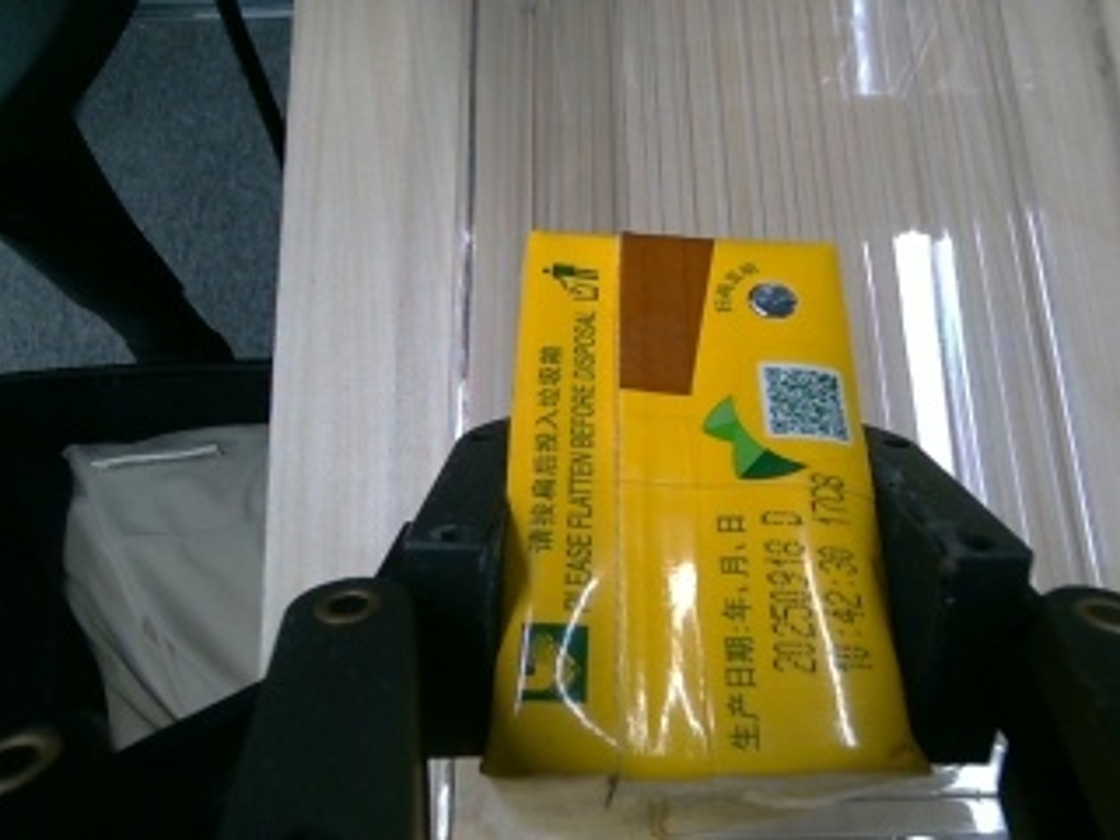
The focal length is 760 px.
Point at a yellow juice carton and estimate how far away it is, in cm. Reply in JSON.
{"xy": [694, 663], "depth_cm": 6.4}
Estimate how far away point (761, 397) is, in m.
0.076
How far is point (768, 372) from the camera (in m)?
0.078
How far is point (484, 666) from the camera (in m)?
0.063
